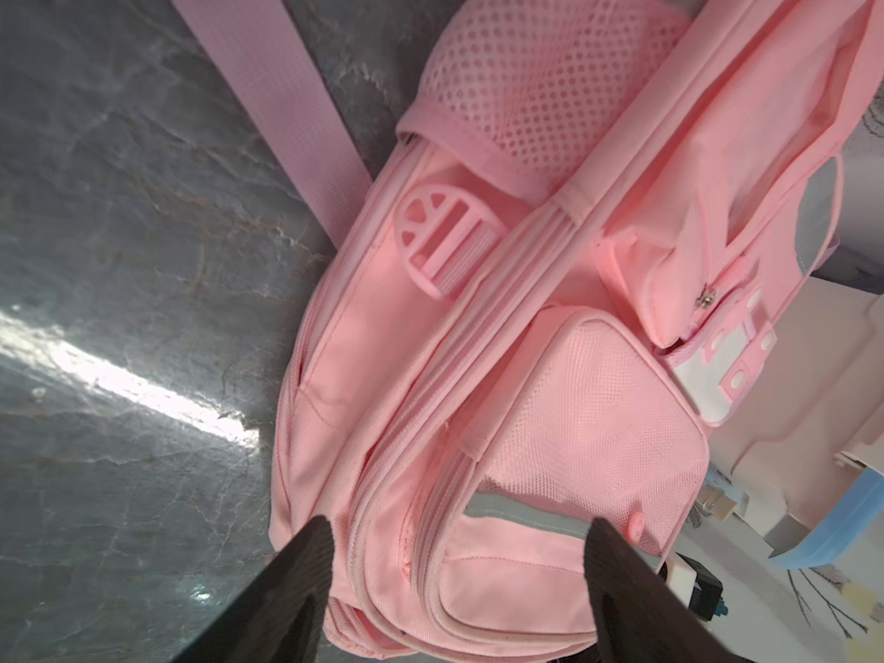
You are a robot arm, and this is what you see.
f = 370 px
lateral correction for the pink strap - left: 5 centimeters
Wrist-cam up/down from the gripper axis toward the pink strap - up
